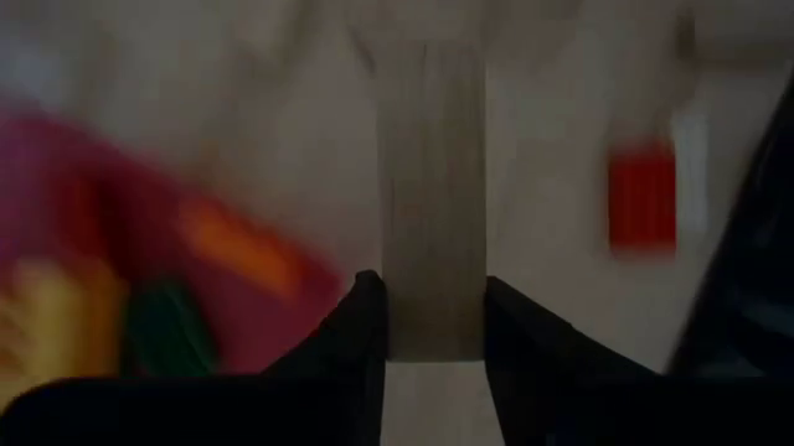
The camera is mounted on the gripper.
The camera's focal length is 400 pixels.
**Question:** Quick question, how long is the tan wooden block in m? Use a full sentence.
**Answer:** The estimated length of the tan wooden block is 0.08m.

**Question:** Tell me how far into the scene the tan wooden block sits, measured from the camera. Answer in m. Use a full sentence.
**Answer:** The distance between the lens and the tan wooden block is 0.10m.

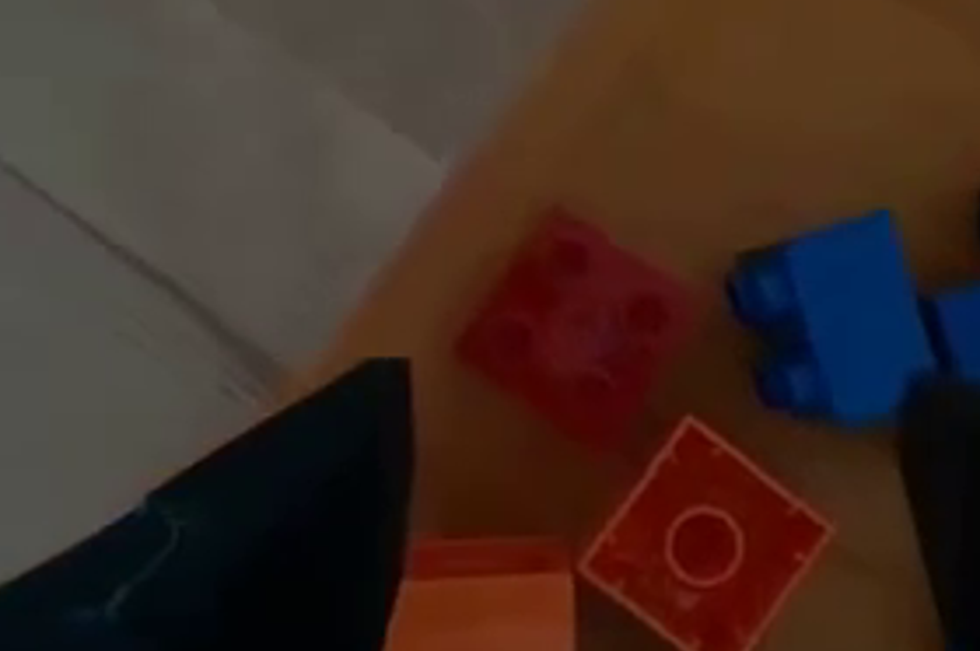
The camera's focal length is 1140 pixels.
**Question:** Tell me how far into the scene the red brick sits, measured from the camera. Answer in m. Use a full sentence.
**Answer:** The distance between the lens and the red brick is 0.19m.

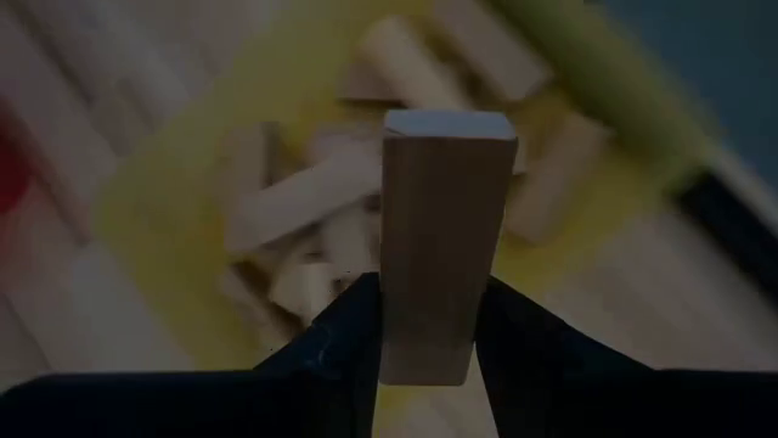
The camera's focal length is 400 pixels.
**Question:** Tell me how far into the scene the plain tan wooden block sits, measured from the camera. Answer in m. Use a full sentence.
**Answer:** The distance between the lens and the plain tan wooden block is 0.08m.

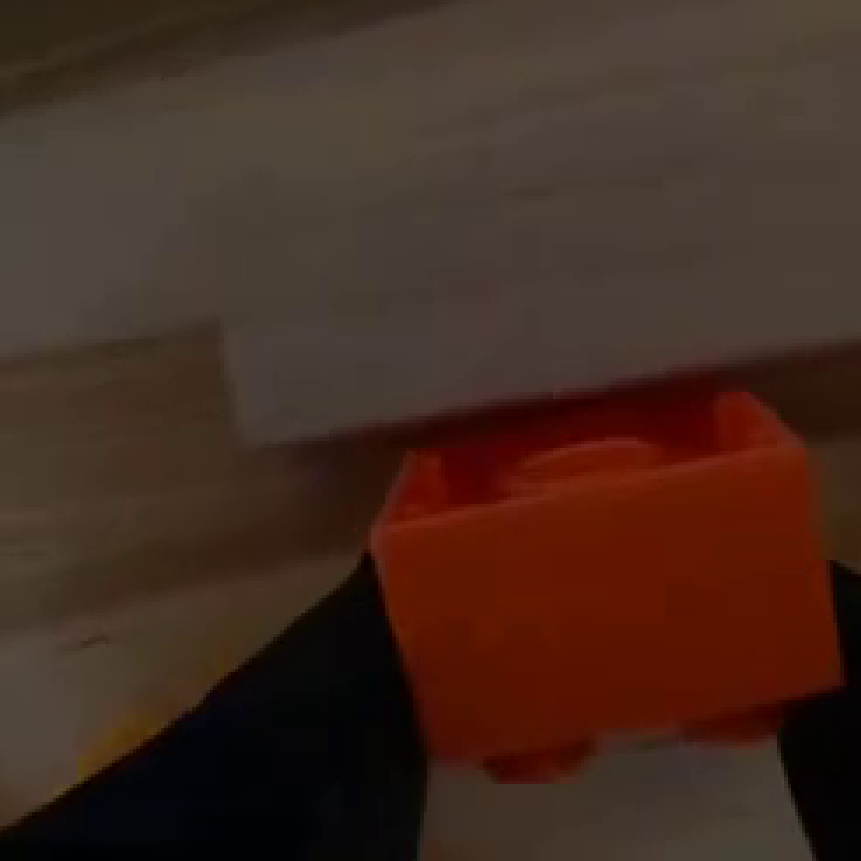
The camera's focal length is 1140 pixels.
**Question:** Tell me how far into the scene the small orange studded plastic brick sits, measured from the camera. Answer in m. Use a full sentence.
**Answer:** The distance between the lens and the small orange studded plastic brick is 0.08m.

